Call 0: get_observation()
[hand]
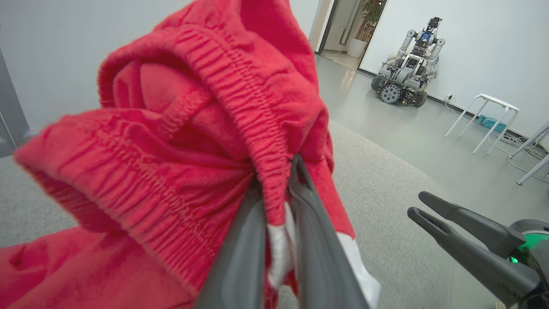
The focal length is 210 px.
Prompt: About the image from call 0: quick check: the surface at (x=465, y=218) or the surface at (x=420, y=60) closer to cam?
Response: surface at (x=465, y=218)

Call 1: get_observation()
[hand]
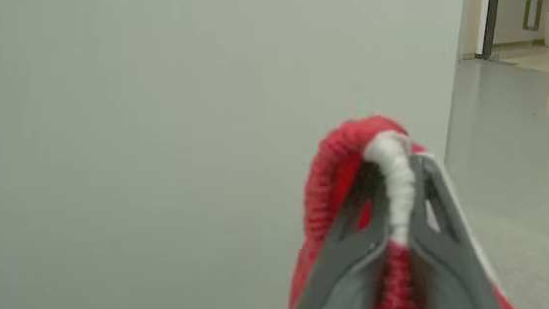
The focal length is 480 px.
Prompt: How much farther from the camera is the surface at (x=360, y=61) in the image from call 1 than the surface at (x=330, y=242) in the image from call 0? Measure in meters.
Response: 0.79

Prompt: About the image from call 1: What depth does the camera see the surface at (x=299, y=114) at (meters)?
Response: 0.79

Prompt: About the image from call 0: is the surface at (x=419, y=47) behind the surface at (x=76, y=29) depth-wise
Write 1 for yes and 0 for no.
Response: 1

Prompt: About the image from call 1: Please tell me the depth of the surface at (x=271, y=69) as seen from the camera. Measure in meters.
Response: 0.74

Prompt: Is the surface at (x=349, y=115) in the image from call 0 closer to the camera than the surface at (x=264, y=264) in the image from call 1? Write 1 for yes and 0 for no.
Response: 0

